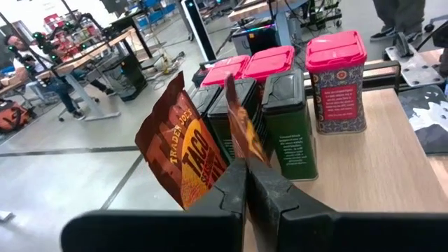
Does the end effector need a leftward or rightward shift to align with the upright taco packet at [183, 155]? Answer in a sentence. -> To line up with the upright taco packet at [183, 155], the gripper must shift left.
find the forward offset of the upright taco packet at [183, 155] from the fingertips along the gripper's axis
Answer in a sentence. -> The forward distance from the fingertips along the approach axis to the upright taco packet at [183, 155] is 0.033 metres.
